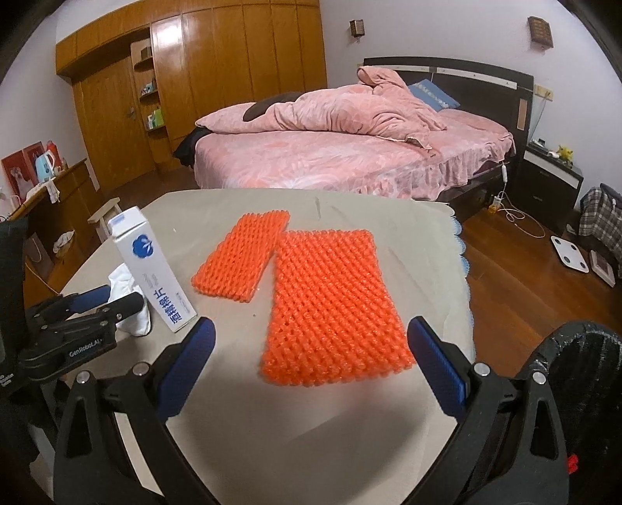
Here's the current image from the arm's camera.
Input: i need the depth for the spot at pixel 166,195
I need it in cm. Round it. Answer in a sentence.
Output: The spot at pixel 166,195 is at a depth of 45 cm.
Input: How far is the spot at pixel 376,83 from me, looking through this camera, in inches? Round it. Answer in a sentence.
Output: The z-distance from the camera to the spot at pixel 376,83 is 45 in.
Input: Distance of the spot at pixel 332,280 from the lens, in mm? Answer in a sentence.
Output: The camera sees the spot at pixel 332,280 at a depth of 199 mm.
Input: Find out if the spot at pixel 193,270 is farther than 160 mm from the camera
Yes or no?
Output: Yes
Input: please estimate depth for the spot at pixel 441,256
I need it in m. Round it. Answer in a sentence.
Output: From the lens, the spot at pixel 441,256 is about 0.24 m away.
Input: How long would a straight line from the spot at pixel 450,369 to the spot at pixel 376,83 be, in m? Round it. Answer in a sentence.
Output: The vector from the spot at pixel 450,369 to the spot at pixel 376,83 has a length of 1.56 m.
